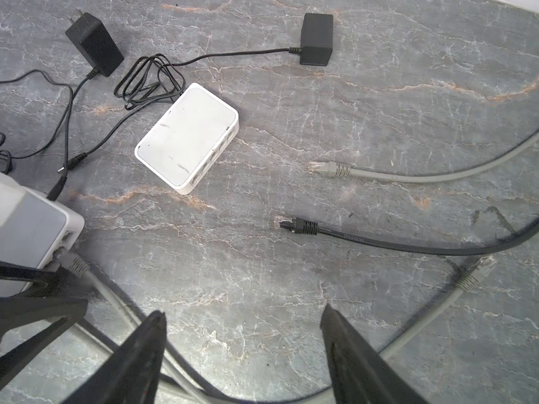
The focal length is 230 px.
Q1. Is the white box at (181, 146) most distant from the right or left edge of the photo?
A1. right

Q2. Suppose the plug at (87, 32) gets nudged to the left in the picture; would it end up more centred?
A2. no

